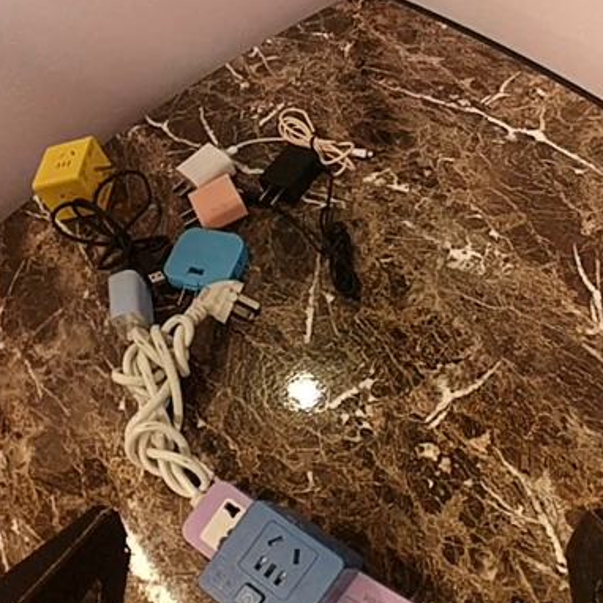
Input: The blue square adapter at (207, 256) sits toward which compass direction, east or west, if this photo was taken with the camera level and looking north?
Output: west
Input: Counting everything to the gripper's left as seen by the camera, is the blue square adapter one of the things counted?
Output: yes
